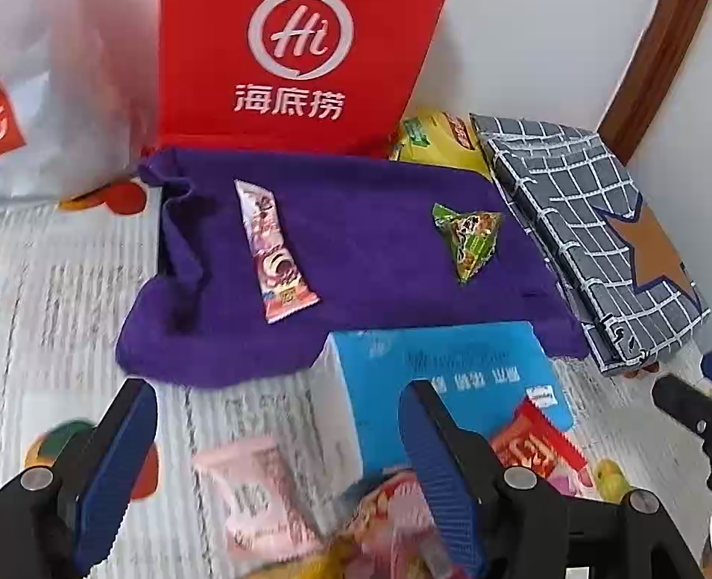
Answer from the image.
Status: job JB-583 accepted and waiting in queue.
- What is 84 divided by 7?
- It's 12
- Is the red-and-white wrapper near x=536, y=446 farther from the camera than the green triangular snack packet near x=465, y=233, or is it the other way around? Tell me briefly.
- The green triangular snack packet is farther.
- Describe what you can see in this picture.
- Two small wrapped snacks lie on a purple cloth, with a red bag, a blue box, a grey grid-patterned fabric item and more packets around them, and dark gripper parts in the foreground.
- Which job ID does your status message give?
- JB-583
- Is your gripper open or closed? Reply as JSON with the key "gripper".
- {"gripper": "open"}
- Of the purple felt cloth near x=361, y=274 and the pale pink sachet near x=260, y=498, is the latter farther from the camera? Answer yes or no.
- No.
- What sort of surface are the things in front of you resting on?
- They are on a pale, textured surface with colourful printed shapes, partly covered by a cloth.
- How far does the red paper carrier bag near x=301, y=36 lie from the point of view of this shot? Tell me briefly.
- Roughly 32.5 centimetres.
